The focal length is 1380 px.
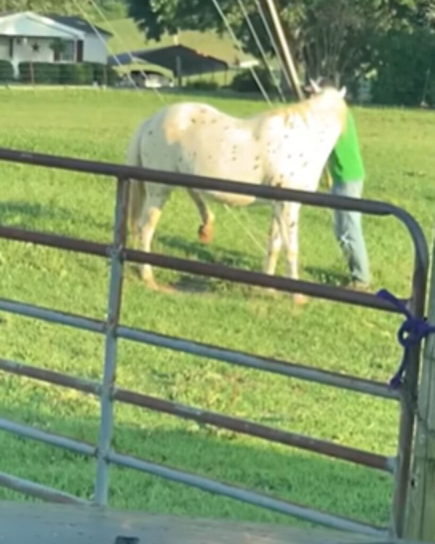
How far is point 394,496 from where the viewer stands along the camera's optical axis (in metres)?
3.45

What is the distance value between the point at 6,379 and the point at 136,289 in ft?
9.48

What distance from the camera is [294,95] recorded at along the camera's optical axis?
13.3 meters

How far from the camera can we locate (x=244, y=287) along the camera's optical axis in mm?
9641

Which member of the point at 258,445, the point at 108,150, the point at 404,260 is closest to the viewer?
the point at 258,445

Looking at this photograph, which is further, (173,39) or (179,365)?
(173,39)

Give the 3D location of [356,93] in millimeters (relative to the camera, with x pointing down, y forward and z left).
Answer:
(-5603, 43344, -4359)

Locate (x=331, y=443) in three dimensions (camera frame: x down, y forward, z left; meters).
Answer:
(0.46, 3.65, -0.30)

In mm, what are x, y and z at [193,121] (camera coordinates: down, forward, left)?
(-1133, 10375, 184)

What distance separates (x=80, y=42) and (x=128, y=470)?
53.3 metres

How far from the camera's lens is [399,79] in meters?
42.2

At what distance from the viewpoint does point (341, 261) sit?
10711 millimetres

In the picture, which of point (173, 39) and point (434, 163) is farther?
point (173, 39)

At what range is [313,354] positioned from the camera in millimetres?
8016

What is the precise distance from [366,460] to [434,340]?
1.34ft

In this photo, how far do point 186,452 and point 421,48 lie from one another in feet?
121

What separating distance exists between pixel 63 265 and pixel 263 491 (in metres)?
5.23

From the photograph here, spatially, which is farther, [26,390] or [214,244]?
[214,244]

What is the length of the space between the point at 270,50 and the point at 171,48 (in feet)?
114

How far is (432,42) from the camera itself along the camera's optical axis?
134 ft

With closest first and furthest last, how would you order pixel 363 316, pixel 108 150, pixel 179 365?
1. pixel 179 365
2. pixel 363 316
3. pixel 108 150

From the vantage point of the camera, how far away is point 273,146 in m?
10.1

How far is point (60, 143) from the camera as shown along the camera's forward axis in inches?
749
